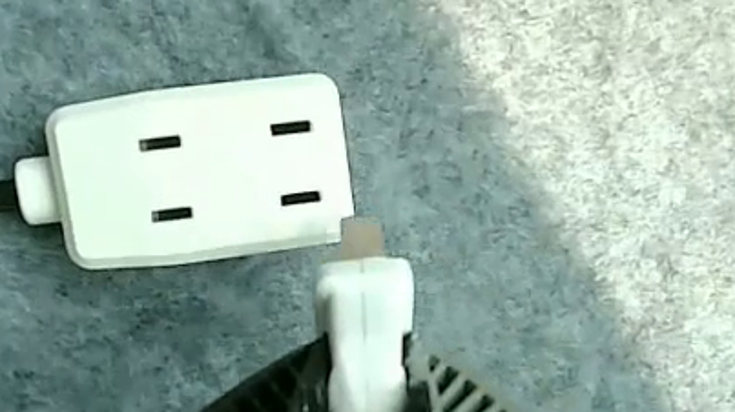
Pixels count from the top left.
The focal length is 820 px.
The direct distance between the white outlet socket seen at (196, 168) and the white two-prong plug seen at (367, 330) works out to 43 mm.
